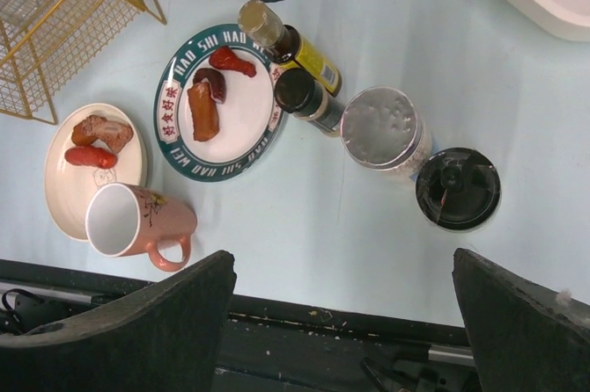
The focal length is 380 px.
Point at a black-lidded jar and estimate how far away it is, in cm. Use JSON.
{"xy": [303, 97], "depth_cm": 33.4}
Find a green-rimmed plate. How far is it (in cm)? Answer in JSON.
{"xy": [212, 160], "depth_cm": 48.3}
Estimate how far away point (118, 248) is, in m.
0.419
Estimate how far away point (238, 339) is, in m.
0.462
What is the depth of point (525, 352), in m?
0.091
